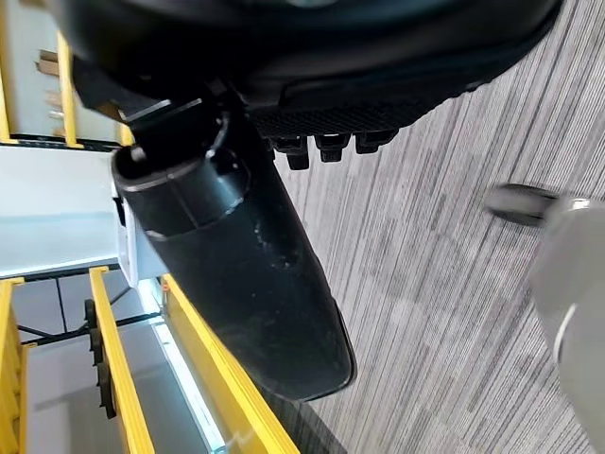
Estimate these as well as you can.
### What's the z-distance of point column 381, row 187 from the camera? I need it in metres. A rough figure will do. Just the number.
0.72

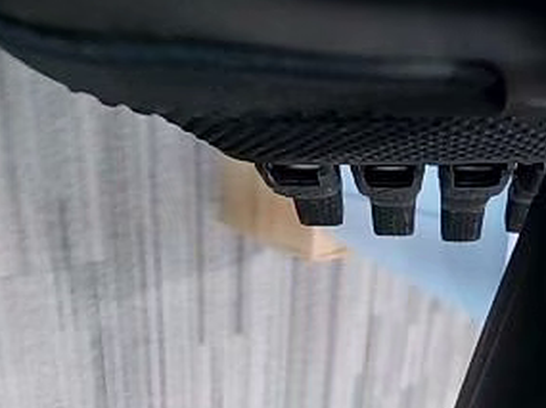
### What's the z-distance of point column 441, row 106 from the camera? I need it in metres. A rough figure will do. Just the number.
0.06

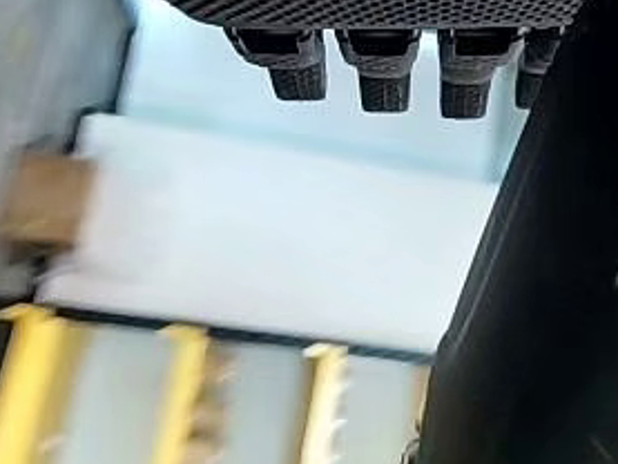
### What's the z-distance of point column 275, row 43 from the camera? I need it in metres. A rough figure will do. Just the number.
0.13

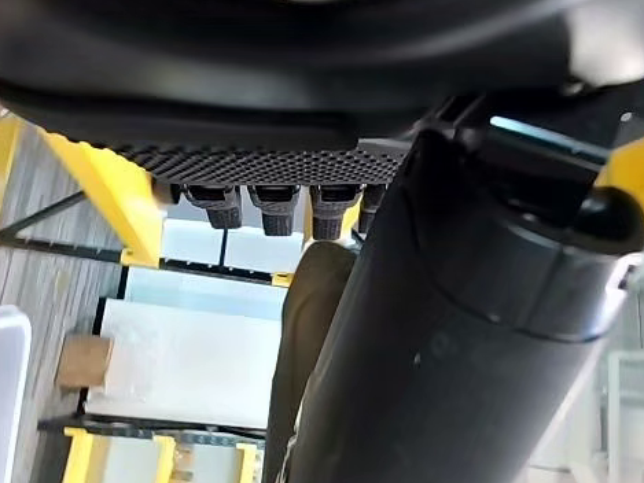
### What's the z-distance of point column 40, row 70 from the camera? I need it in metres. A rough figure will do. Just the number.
0.05

